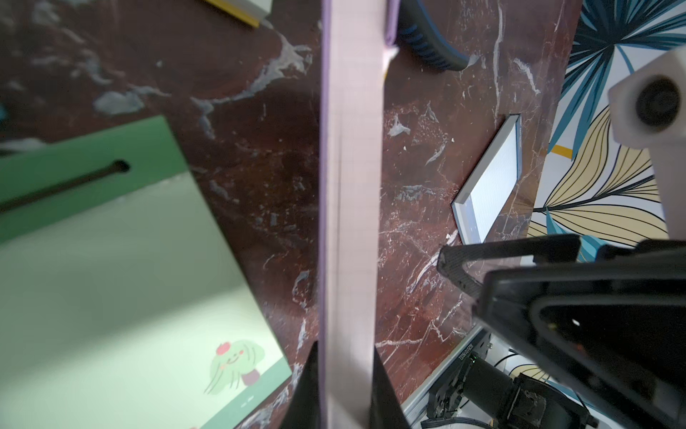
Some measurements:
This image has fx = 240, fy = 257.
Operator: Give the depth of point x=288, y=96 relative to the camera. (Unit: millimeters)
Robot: roughly 124 millimeters
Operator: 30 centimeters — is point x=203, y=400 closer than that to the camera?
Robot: yep
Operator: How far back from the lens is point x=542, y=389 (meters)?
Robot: roughly 0.332 meters
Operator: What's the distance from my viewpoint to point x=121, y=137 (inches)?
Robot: roughly 3.0 inches
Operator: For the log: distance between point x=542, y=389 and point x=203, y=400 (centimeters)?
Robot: roughly 43.2 centimeters
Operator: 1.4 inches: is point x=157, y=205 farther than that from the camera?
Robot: yep
